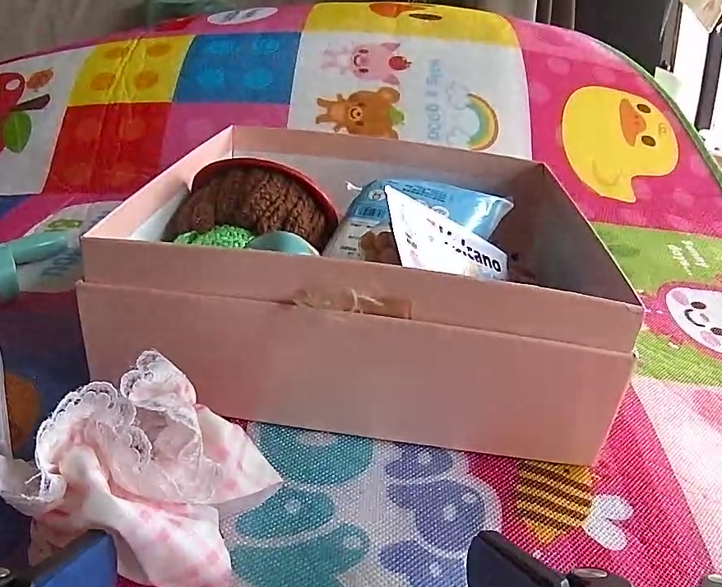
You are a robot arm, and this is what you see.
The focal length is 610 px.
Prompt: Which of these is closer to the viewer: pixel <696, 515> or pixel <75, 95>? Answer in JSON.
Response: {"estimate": "pixel <696, 515>"}

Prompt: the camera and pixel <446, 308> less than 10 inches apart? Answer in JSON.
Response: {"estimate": true}

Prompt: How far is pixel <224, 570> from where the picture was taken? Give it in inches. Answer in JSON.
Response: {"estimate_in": 5.8}

